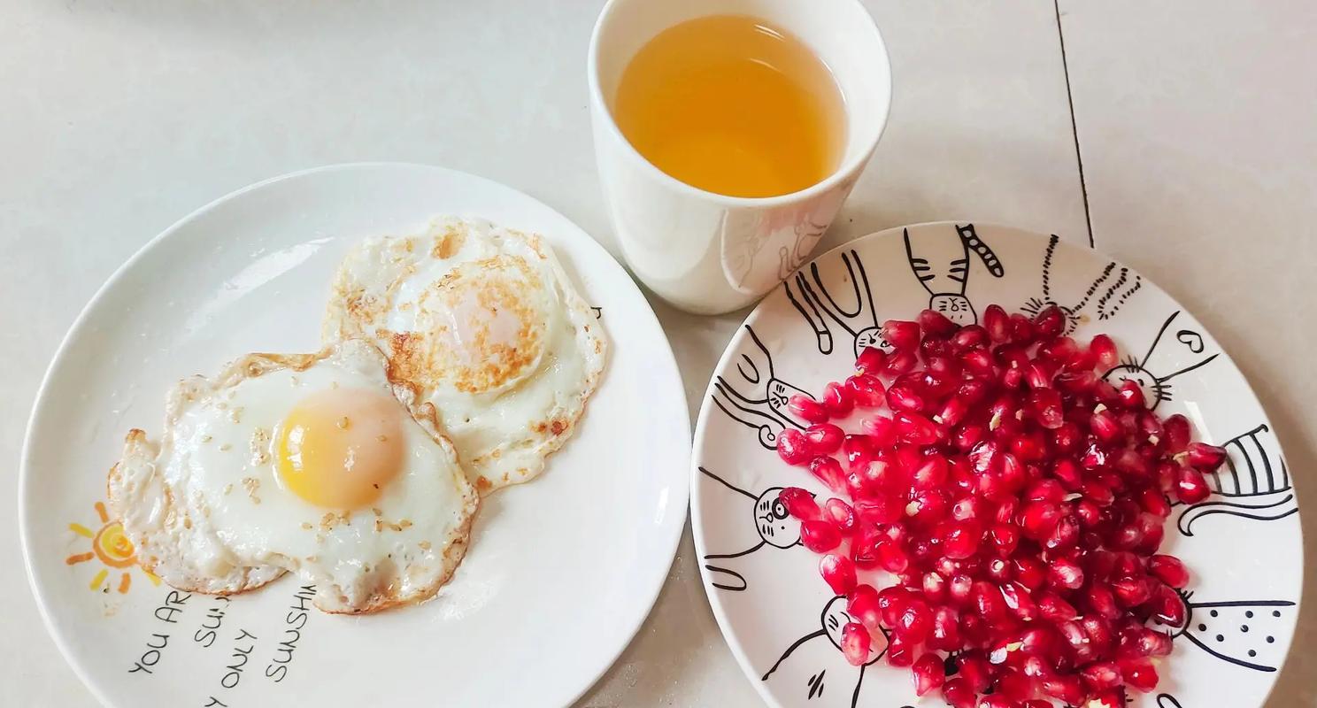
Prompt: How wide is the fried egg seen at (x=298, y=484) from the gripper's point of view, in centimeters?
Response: That'd be about 7.1 cm.

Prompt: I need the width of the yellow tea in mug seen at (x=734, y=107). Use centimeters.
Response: I'd estimate 6.8 cm.

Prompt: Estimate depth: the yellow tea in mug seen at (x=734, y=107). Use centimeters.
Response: That's 31.6 cm.

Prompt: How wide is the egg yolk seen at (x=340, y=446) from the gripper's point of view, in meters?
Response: The egg yolk seen at (x=340, y=446): about 0.039 m.

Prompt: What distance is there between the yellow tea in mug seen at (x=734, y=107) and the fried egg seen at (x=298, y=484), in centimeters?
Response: ~16.8 cm

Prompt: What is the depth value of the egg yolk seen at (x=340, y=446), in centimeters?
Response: 29.7 cm from the camera.

